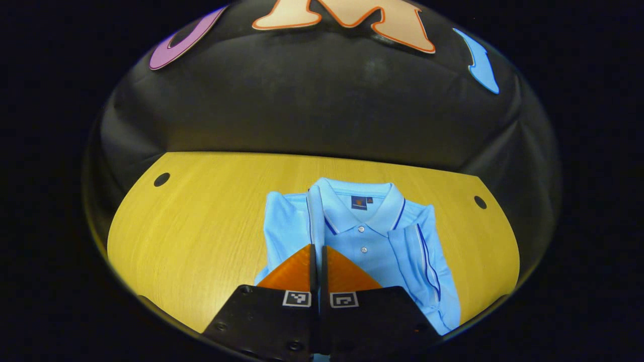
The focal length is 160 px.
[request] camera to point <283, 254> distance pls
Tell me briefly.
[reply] In camera coordinates, point <283, 254> has a depth of 164 millimeters.
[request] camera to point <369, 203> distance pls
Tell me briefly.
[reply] In camera coordinates, point <369, 203> has a depth of 248 millimeters.
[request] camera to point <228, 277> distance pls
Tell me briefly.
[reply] In camera coordinates, point <228, 277> has a depth of 140 millimeters.
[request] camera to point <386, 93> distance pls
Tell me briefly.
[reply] In camera coordinates, point <386, 93> has a depth of 228 millimeters.
